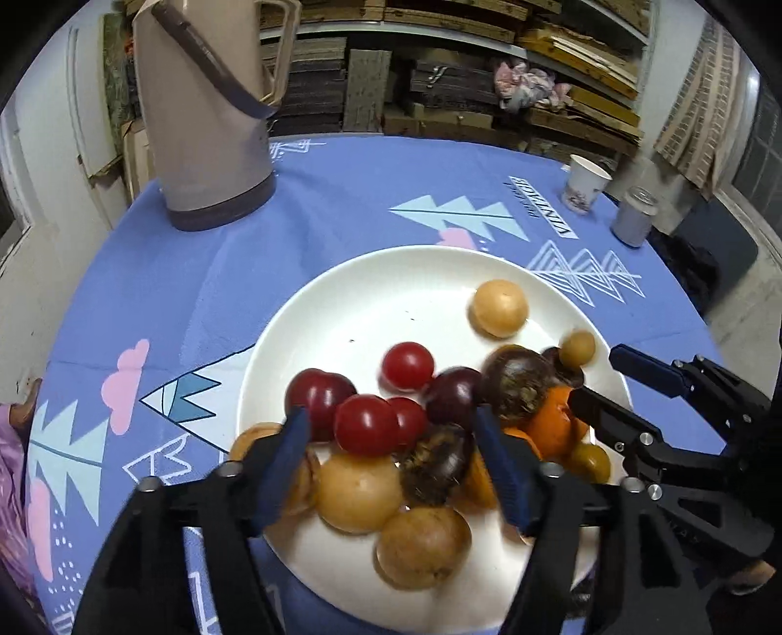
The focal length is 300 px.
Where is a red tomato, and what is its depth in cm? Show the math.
Pixel: (408, 365)
Edges: (381, 366), (434, 366)
Size in pixels = 434 − 381 = 53 px
True size ≈ 3.1 cm
Distance from the camera = focal length × true size ÷ size in pixels = 300 × 3.1 ÷ 53 = 17.5 cm
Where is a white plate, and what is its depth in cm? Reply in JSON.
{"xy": [384, 298], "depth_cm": 22.4}
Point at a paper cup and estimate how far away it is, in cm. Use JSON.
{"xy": [587, 179], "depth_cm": 34.4}
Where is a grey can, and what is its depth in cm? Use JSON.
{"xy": [636, 212], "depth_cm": 31.5}
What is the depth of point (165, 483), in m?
0.14
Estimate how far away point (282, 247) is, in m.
0.28
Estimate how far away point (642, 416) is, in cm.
19.3
